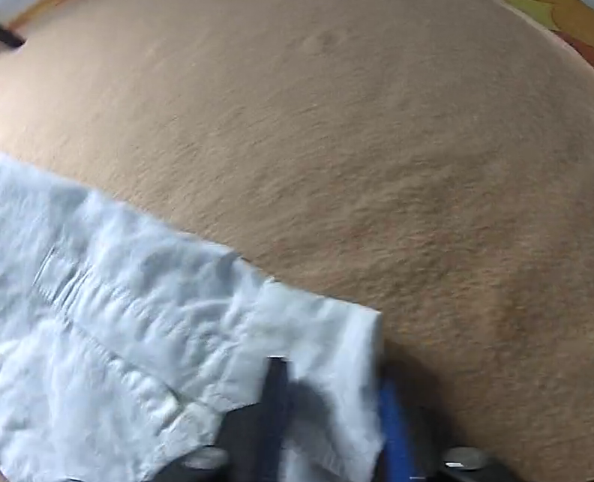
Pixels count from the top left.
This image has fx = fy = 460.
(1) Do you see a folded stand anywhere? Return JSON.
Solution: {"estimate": false}
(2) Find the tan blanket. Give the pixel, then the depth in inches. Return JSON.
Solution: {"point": [435, 180], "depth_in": 6.9}
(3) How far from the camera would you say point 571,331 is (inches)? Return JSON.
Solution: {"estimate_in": 4.9}
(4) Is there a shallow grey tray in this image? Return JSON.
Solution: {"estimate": false}
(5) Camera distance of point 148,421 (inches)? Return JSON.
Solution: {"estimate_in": 5.4}
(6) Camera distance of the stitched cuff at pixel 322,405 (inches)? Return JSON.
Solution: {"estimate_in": 4.9}
